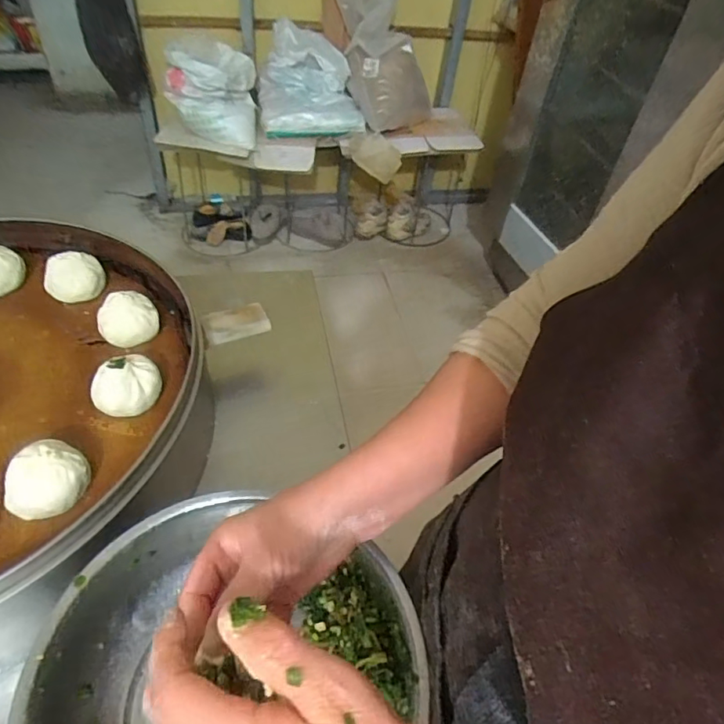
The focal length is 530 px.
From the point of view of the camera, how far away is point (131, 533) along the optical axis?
400 millimetres

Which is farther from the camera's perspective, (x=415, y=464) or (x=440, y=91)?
(x=440, y=91)

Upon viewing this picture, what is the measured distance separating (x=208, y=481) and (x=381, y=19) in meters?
1.670

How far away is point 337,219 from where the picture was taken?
2198 millimetres

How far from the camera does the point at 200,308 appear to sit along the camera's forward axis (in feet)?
2.368

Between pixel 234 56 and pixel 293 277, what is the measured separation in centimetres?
118.2

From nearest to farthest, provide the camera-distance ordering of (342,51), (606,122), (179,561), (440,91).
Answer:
(179,561) < (606,122) < (342,51) < (440,91)

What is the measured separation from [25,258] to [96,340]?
0.189 meters

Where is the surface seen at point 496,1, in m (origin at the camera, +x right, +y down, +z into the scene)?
(0.452, -1.210, 1.768)

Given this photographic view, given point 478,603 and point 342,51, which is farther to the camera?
point 342,51

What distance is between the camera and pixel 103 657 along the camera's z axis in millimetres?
391

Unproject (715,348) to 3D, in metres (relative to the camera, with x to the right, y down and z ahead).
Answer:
(0.109, -0.004, 0.163)

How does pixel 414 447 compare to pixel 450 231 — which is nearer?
pixel 414 447

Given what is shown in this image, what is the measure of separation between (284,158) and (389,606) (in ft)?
5.411

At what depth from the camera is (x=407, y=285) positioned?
2003 millimetres

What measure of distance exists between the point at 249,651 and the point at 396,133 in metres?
1.876

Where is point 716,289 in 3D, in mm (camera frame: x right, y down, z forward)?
(113, -23, 167)

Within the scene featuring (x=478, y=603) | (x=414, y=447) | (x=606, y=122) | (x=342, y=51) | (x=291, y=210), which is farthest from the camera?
(x=291, y=210)

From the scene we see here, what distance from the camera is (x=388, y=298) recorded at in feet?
6.351

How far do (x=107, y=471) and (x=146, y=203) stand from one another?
1.940 meters

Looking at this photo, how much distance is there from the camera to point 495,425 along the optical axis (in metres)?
0.355

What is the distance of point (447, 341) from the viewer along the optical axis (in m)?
1.785

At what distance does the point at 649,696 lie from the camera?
153 mm
